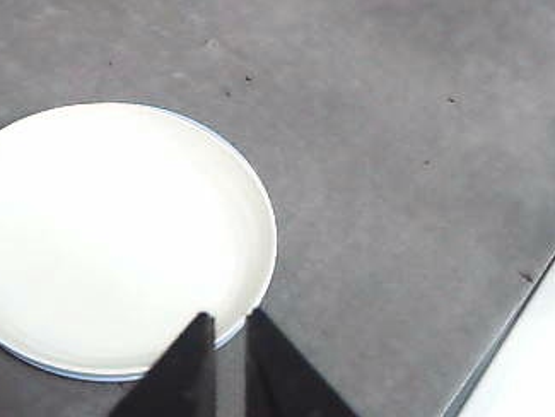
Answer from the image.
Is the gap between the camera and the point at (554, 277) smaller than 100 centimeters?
yes

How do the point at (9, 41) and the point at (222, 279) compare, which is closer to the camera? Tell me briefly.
Going with the point at (222, 279).

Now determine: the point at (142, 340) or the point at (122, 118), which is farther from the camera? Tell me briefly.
It's the point at (122, 118).

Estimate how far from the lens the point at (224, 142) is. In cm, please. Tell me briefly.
Roughly 54.0 centimeters.

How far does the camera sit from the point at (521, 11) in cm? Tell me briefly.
71.9 centimeters.

